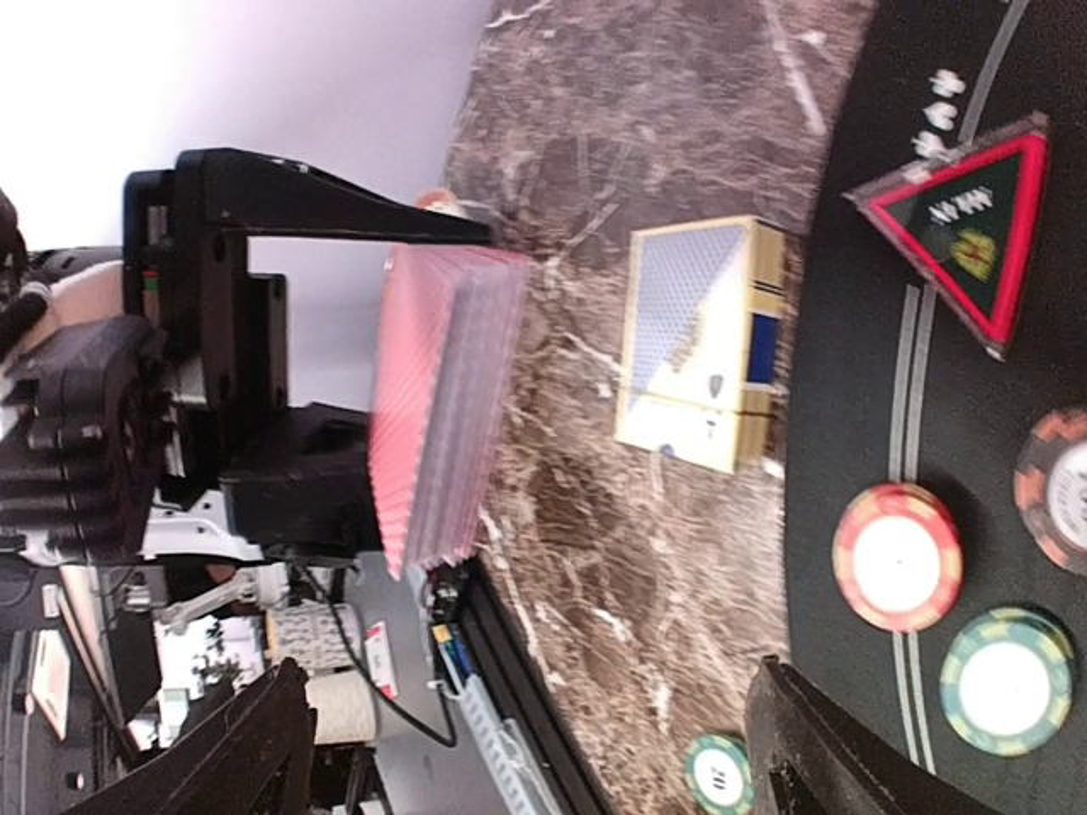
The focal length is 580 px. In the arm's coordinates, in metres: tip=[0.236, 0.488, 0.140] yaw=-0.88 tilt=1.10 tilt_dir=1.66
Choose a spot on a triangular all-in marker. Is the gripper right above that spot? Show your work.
Triangular all-in marker: at (957, 211)
Going straight down, the gripper lands at: (847, 594)
Gap right in the image ~ 0.042 m
Gap up in the image ~ 0.111 m
Image right, in the arm's axes = (cos(yaw), sin(yaw)) = (cos(-0.88), sin(-0.88)) = (0.637, -0.771)
Image up, in the arm's axes = (-sin(yaw), cos(yaw)) = (0.771, 0.637)
Move = gap right * image right + gap up * image up = 0.042 * (0.637, -0.771) + 0.111 * (0.771, 0.637) = (0.112, 0.038) m
New position = tip + move = (0.236, 0.488) + (0.112, 0.038) = (0.348, 0.526) m
Length of the move = sqrt(0.112**2 + 0.038**2) = 0.118 m
Lined up (within 0.02 m)? 0.118 >= 0.02, so no
